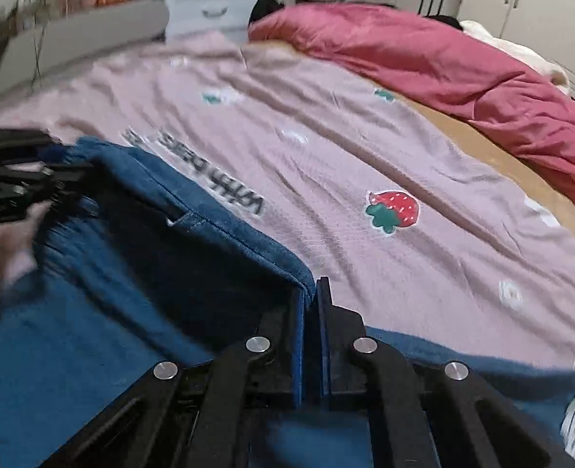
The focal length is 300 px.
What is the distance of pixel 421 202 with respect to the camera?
0.972 ft

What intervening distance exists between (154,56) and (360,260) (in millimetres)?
529

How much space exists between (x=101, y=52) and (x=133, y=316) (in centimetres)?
121.7

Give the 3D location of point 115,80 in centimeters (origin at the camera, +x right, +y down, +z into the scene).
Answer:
(-30.1, -25.3, 39.4)

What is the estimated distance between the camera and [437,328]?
8.08 inches

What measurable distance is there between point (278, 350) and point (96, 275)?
6.42 inches

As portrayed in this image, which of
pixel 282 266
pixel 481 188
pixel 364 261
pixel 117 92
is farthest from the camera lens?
pixel 117 92

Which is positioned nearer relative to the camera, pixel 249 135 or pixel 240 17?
pixel 249 135

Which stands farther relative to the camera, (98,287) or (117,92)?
(117,92)

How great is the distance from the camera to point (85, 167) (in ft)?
0.53

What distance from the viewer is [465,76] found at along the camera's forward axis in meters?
0.49

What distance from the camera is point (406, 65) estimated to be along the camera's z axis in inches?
21.40

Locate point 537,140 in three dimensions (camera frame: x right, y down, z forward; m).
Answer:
(0.514, -0.184, 0.425)

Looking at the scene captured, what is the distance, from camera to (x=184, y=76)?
418 mm

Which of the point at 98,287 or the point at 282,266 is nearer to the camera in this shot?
the point at 282,266

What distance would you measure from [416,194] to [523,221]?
160 millimetres

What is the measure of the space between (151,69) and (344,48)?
0.44m

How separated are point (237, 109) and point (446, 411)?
0.40m

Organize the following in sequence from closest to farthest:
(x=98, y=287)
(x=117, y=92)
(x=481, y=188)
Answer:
(x=98, y=287), (x=481, y=188), (x=117, y=92)

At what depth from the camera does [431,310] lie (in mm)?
215

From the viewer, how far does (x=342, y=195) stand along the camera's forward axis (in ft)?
0.94

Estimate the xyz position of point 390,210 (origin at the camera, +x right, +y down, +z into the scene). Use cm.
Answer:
(10.2, -2.3, 28.3)

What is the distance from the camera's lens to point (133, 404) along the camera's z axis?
55 millimetres
